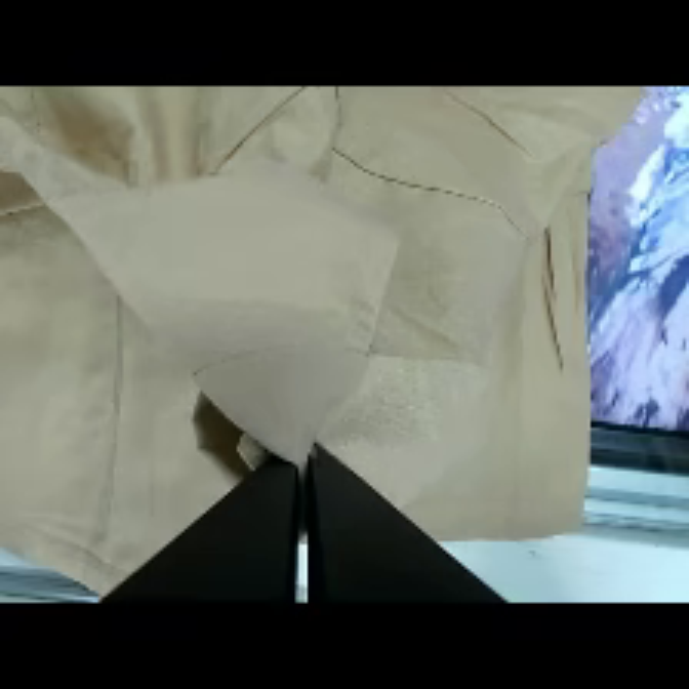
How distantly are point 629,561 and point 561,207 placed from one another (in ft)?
0.75

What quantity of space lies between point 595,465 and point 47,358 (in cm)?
32.2

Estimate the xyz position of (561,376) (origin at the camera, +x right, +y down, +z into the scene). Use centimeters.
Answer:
(14.0, -0.3, 37.6)

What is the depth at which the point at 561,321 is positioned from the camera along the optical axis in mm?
364

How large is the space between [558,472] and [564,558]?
0.07m

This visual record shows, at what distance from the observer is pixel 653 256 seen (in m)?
0.37

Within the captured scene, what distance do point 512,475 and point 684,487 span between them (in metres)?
0.11

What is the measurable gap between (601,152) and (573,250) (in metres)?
0.05

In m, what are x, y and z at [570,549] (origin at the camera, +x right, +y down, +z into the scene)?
(0.167, 0.103, 0.434)

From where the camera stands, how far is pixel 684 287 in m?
0.37

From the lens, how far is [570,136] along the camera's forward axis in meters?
0.33

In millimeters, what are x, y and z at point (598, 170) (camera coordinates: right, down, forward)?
(149, -106, 353)

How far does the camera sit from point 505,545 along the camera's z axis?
1.427 feet

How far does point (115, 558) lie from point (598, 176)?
0.35 m

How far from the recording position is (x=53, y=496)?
0.43 m

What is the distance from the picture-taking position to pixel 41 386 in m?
0.41

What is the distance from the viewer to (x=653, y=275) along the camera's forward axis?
1.215ft

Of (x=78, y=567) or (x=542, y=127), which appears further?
(x=78, y=567)

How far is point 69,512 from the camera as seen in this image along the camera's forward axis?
0.44 metres
